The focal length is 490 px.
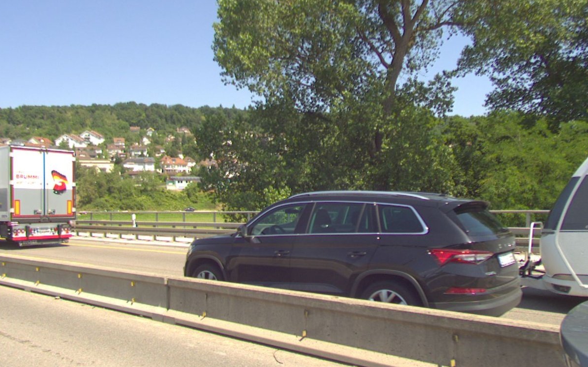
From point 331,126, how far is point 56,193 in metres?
18.4

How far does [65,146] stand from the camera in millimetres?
19073

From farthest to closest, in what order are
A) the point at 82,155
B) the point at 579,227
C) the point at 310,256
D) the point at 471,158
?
the point at 471,158 → the point at 82,155 → the point at 310,256 → the point at 579,227

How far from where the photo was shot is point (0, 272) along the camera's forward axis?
952cm

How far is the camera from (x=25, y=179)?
706 inches

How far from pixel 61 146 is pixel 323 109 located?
1885cm

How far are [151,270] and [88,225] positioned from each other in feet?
45.7

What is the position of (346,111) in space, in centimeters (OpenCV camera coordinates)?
(298, -402, 2869)

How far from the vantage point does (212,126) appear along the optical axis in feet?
98.9

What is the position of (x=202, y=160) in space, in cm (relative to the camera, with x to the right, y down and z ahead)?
(-580, -142, 3057)

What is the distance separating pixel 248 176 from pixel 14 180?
15.1 meters

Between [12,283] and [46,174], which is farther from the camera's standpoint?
[46,174]

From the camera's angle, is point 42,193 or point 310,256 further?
point 42,193

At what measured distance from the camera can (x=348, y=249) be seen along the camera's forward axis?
5.37m

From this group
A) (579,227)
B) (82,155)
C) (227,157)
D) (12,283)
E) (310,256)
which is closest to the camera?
(579,227)

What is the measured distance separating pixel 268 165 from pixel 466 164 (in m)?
14.3

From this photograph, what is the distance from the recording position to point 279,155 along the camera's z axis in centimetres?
3356

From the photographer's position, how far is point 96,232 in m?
23.0

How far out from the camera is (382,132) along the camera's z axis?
1059 inches

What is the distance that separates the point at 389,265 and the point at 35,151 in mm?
17134

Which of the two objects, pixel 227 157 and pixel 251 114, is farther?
pixel 251 114

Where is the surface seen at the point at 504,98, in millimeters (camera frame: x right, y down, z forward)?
(16458, -6497, 39965)

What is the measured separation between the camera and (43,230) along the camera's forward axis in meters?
18.3
